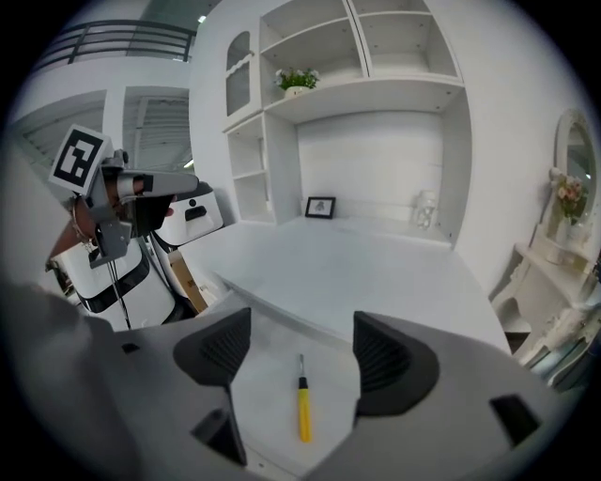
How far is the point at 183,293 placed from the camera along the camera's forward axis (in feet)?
2.54

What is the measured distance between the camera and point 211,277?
0.37 meters

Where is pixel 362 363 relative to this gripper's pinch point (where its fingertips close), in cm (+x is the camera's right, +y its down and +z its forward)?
(4.4, 2.1, -4.0)

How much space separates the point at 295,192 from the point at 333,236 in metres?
0.37

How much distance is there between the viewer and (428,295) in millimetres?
206

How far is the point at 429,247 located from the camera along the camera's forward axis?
1.172ft

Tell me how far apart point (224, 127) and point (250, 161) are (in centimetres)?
23.4

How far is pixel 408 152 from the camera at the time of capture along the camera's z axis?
451 mm

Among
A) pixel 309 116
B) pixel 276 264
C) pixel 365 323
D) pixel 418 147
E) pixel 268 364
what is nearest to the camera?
pixel 365 323

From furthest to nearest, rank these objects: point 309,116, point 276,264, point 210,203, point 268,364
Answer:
point 210,203
point 309,116
point 276,264
point 268,364

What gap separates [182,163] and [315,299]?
6461mm

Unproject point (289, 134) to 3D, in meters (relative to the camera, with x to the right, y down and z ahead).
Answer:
(-0.063, -0.524, 0.596)

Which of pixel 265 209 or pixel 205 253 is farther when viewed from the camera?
pixel 265 209

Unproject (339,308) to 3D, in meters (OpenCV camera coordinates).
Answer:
(0.060, 0.110, 0.215)

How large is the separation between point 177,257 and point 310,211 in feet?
2.43

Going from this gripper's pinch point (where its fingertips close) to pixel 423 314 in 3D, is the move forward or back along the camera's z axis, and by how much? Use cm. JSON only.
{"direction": "forward", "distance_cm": 6.9}

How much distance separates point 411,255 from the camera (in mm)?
334

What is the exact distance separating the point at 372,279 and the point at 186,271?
33.18 inches

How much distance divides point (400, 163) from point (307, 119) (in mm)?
479

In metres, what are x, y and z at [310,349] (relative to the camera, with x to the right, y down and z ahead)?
(0.016, 0.226, 0.255)

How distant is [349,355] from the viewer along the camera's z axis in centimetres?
23.2

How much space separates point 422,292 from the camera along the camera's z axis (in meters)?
0.22

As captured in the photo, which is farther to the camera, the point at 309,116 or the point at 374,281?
the point at 309,116

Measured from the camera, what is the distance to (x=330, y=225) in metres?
0.59

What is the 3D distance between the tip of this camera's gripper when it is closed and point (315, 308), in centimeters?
13.0

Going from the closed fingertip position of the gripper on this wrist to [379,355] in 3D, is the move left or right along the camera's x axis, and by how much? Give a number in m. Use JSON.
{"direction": "right", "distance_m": 0.046}
